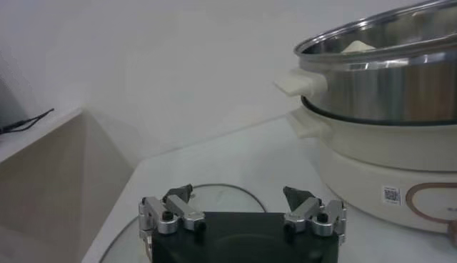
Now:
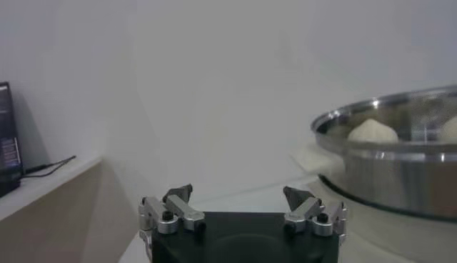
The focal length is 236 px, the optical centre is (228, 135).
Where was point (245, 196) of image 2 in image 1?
[233, 136]
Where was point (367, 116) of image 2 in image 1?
[352, 39]
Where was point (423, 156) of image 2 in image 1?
[406, 60]
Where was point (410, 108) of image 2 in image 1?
[398, 27]
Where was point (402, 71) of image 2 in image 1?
out of view
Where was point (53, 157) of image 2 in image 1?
[30, 112]
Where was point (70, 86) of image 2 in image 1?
[29, 30]
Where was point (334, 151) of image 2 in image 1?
[317, 70]
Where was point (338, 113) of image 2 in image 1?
[323, 38]
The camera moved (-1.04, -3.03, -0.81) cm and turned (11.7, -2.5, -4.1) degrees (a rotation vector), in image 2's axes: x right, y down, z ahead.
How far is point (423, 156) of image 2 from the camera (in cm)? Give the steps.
Same point in image 1: (406, 60)
Lens distortion: small
Without the rotation = (406, 60) rotated by (-11.7, 2.5, 4.1) degrees = (419, 122)
Disparity in y = 122 - 156 = -34 px
Pixels from centre = 122 - 135 = -13 px
Depth = (focal length * move down - pixels from centre * move ahead) / disparity = (236 * (-3.03) - (-13) * (-0.81)) / (-34) = (-715.08 - 10.53) / (-34) = -725.61 / (-34) = 21.3 cm
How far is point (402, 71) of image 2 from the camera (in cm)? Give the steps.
Same point in image 1: out of view, so can't triangulate
Depth ≈ 61.5 cm
